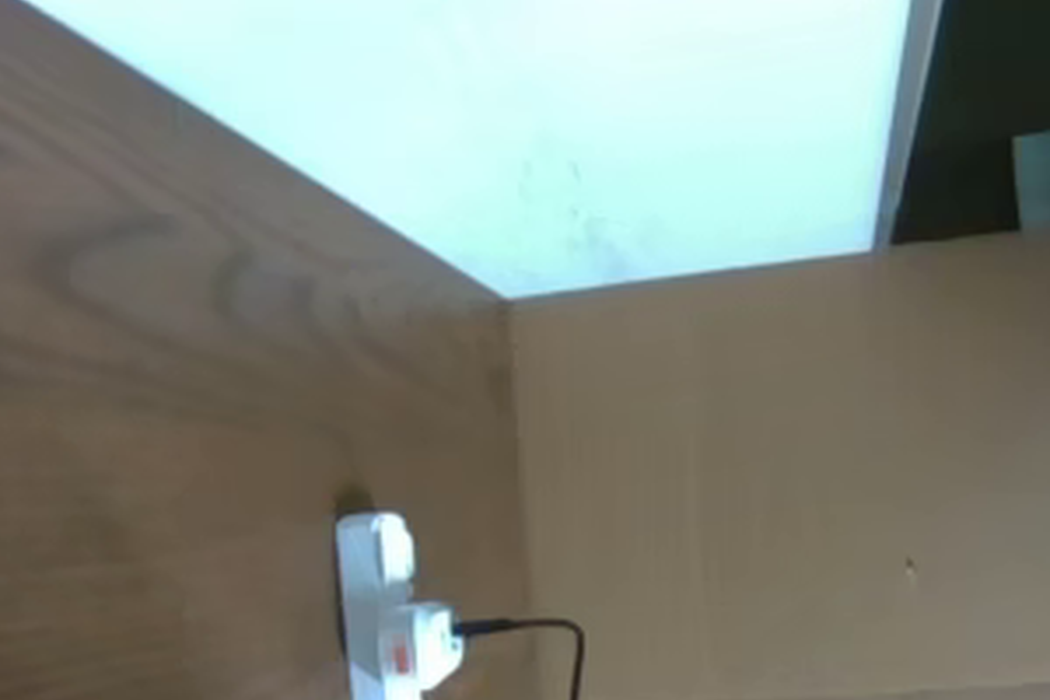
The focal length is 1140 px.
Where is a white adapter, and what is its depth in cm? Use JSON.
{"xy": [400, 642], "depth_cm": 67.0}
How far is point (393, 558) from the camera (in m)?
0.70
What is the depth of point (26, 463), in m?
0.42
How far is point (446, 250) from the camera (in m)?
0.92
